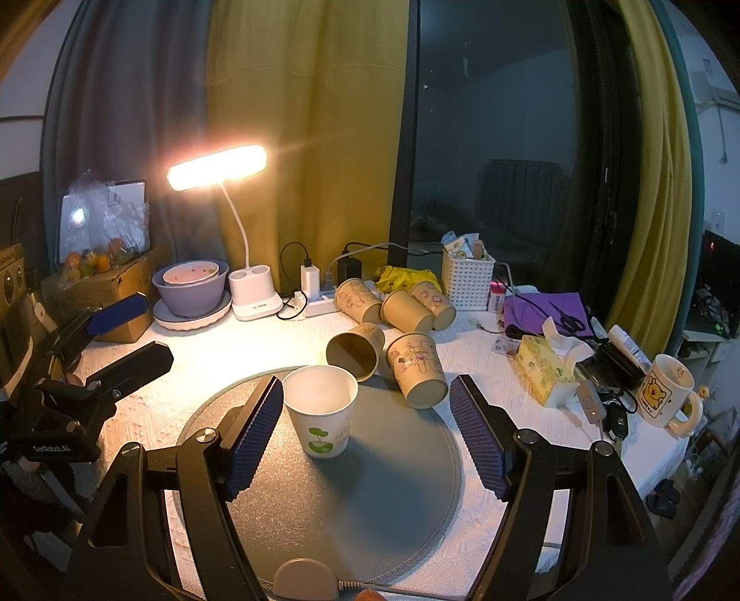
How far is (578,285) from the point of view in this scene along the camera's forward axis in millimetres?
916

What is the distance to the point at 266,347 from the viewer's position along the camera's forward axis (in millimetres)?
442

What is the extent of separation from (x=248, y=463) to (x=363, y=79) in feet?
1.900

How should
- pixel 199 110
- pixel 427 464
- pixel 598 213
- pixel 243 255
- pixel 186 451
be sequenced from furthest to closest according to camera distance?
pixel 598 213 > pixel 243 255 > pixel 199 110 > pixel 427 464 > pixel 186 451

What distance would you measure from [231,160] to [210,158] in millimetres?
33

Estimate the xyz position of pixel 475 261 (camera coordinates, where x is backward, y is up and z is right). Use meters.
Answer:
(-0.551, 0.088, 0.219)

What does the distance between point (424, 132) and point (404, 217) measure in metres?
0.223

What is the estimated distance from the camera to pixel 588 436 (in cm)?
26.6

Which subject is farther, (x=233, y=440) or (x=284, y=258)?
(x=284, y=258)

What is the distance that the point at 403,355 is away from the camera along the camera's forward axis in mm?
354

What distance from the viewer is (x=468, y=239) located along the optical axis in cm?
58.3

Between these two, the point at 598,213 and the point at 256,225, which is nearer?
the point at 256,225

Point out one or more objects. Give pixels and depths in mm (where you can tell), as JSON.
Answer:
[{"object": "round grey mat", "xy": [370, 509], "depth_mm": 216}, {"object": "lit white desk lamp", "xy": [218, 167], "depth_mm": 339}, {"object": "white textured tablecloth", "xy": [208, 361], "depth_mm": 392}, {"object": "white lattice basket", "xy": [467, 282], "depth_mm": 570}, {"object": "cream cartoon mug", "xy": [666, 391]}, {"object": "yellow tissue box", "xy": [546, 370], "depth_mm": 335}]

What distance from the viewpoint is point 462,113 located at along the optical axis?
59.2 cm

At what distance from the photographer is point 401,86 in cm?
42.7

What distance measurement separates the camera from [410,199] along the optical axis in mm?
626

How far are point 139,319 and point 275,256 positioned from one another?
1.018 ft

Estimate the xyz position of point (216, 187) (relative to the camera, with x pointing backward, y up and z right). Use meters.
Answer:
(-0.476, 0.232, -0.299)
